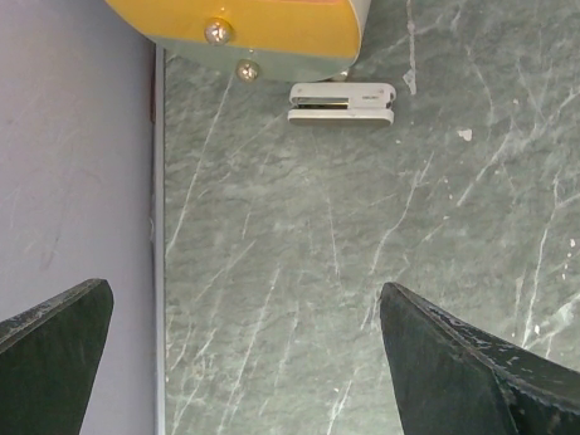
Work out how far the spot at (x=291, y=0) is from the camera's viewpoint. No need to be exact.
361mm
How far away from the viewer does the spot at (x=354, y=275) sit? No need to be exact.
491mm
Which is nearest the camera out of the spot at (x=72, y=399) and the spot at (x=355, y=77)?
the spot at (x=72, y=399)
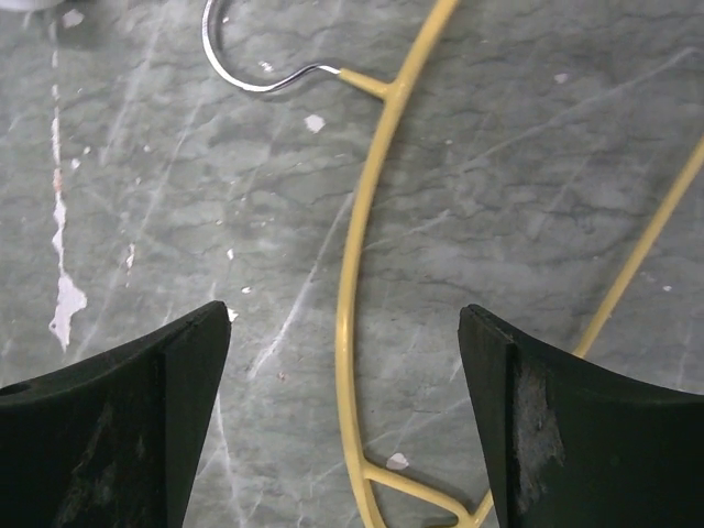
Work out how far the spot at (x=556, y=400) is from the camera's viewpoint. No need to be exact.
77mm
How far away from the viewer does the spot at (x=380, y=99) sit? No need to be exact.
174mm
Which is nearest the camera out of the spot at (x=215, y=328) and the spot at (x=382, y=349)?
the spot at (x=215, y=328)
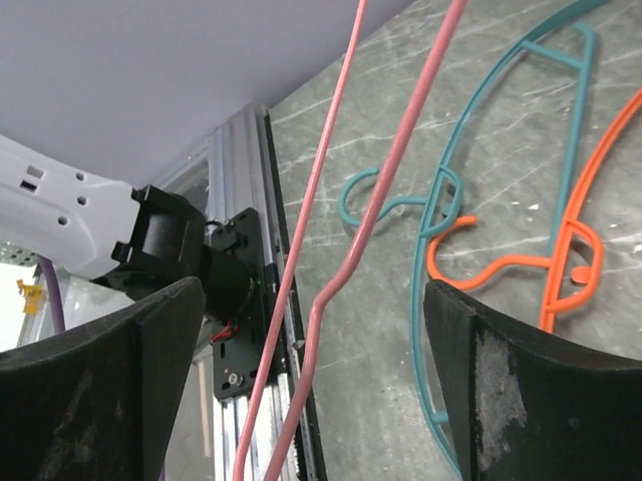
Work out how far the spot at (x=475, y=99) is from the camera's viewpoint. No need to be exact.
331mm
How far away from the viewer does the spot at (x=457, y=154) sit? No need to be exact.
336mm
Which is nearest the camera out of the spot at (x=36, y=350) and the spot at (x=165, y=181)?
the spot at (x=36, y=350)
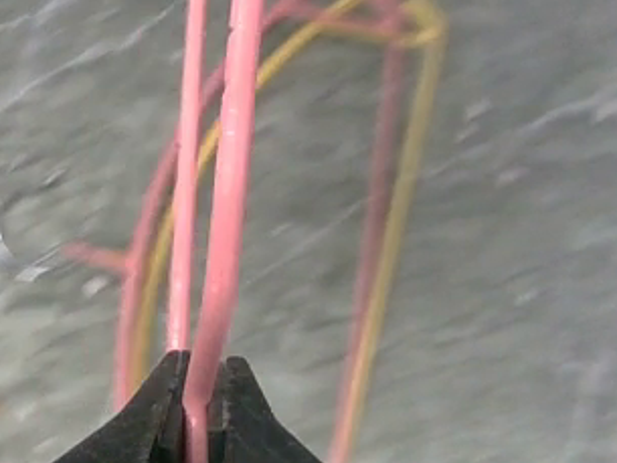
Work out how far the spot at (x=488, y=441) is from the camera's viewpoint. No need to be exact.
406mm
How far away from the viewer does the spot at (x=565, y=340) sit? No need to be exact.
429mm
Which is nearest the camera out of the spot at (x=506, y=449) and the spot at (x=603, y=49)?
the spot at (x=506, y=449)
